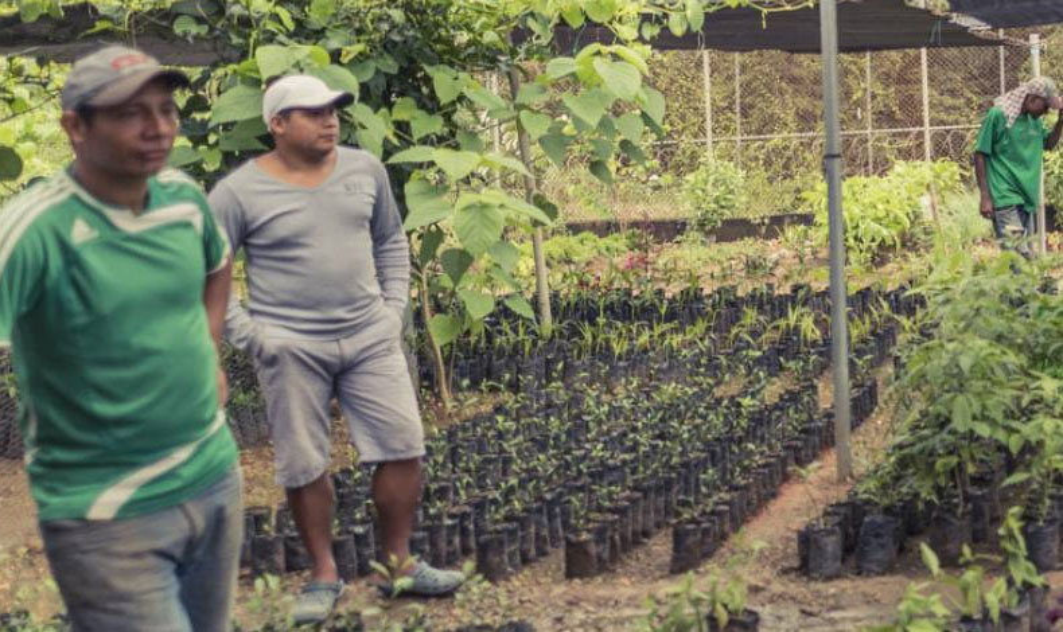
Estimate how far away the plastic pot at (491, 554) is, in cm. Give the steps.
Endpoints: (491, 532), (493, 581)
Real size ≈ 16.1 cm
Size in pixels = √((493 − 491)² + (581 − 532)²) = 49 px
Focal length ≈ 1670 px
Distance from the camera = focal length × real size ÷ size in pixels = 1670 × 16.1 ÷ 49 = 548.7 cm
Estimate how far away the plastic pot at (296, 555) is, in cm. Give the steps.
Endpoints: (294, 533), (298, 571)
Real size ≈ 12.9 cm
Size in pixels = √((298 − 294)² + (571 − 533)²) = 38 px
Distance from the camera = focal length × real size ÷ size in pixels = 1670 × 12.9 ÷ 38 = 566.9 cm
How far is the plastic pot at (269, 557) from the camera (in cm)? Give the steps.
Endpoints: (269, 534), (269, 574)
Real size ≈ 13.3 cm
Size in pixels = 574 − 534 = 40 px
Distance from the camera = focal length × real size ÷ size in pixels = 1670 × 13.3 ÷ 40 = 555.3 cm
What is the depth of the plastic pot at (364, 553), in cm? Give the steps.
Endpoints: (359, 523), (368, 575)
Real size ≈ 17.5 cm
Size in pixels = √((368 − 359)² + (575 − 523)²) = 53 px
Distance from the camera = focal length × real size ÷ size in pixels = 1670 × 17.5 ÷ 53 = 551.4 cm
